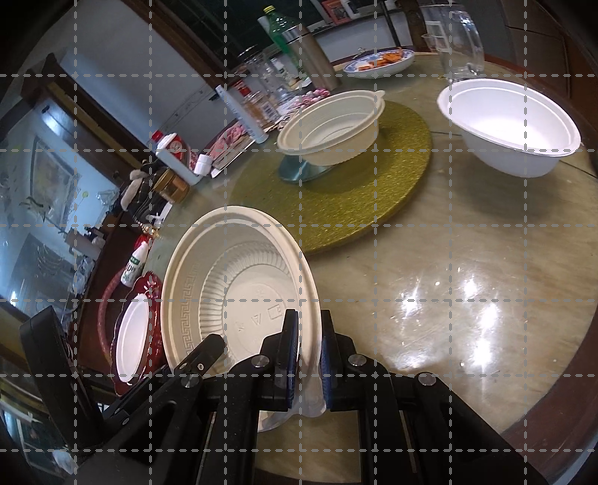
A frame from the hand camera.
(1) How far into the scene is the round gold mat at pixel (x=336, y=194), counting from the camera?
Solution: Roughly 25.4 cm.
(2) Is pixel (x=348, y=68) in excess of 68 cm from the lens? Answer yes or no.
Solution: No.
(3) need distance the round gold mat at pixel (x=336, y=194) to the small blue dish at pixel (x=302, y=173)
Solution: Roughly 7.5 cm.
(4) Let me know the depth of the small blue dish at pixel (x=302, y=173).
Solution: Roughly 30.1 cm.
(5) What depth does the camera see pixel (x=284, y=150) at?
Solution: Roughly 25.3 cm.
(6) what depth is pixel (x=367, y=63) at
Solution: Roughly 41.6 cm.
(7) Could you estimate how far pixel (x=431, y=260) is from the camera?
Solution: Roughly 18.5 cm.
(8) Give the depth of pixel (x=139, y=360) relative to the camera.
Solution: Roughly 20.0 cm.
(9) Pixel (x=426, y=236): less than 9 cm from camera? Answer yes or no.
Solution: No.
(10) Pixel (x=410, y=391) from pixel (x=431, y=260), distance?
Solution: Roughly 14.8 cm.
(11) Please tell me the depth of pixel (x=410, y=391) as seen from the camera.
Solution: Roughly 6.6 cm.
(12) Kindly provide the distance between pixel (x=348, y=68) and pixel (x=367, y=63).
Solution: Roughly 6.4 cm.
